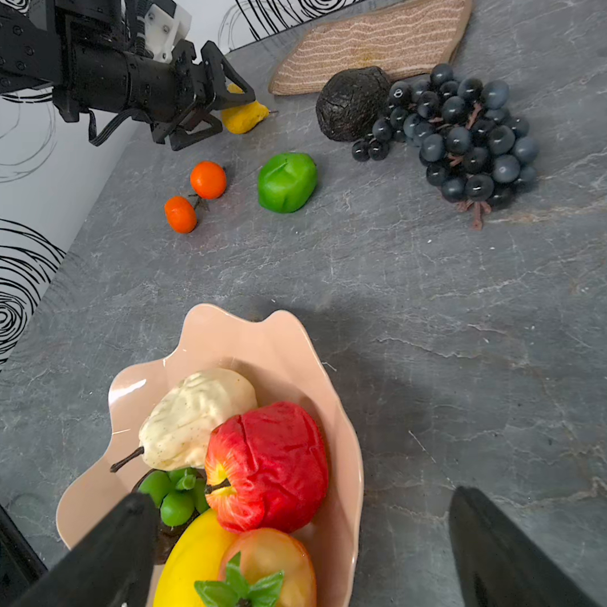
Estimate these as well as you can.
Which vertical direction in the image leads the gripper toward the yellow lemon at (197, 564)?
down
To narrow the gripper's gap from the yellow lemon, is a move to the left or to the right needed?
left
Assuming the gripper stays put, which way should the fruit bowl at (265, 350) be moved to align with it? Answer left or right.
right
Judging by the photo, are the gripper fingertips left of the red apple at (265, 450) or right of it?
right
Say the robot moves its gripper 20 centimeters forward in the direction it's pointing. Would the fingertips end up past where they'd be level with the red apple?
yes
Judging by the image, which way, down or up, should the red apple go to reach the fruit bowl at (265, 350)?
up
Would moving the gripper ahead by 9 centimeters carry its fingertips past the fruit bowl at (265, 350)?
no
